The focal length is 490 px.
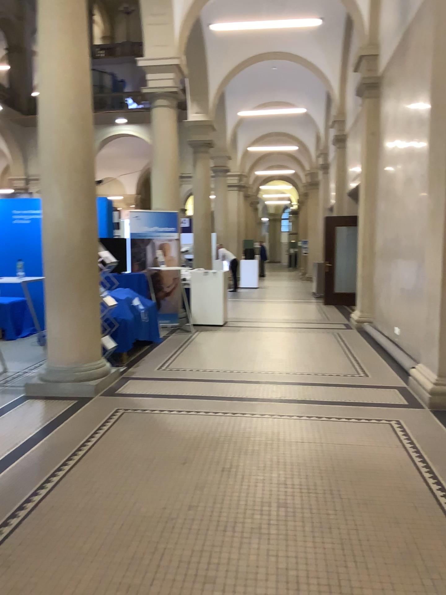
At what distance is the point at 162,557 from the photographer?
227cm

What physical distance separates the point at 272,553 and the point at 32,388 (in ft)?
10.6

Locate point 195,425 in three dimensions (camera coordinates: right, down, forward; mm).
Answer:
(-214, 1067, 3918)

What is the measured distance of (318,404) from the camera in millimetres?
4414

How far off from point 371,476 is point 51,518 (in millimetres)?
1871

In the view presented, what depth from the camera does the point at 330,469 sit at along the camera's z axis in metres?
3.13

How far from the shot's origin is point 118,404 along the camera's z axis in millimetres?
4434

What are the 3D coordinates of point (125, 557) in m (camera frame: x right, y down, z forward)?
(-0.44, 1.23, 2.27)

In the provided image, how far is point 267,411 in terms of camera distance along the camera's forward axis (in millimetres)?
4242

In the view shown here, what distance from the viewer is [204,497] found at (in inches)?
110

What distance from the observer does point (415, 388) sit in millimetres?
4742

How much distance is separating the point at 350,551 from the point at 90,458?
180 centimetres

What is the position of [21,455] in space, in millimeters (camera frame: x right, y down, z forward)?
(-1373, 1123, 3367)

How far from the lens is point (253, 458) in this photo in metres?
3.31

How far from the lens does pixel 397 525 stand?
2.50 m
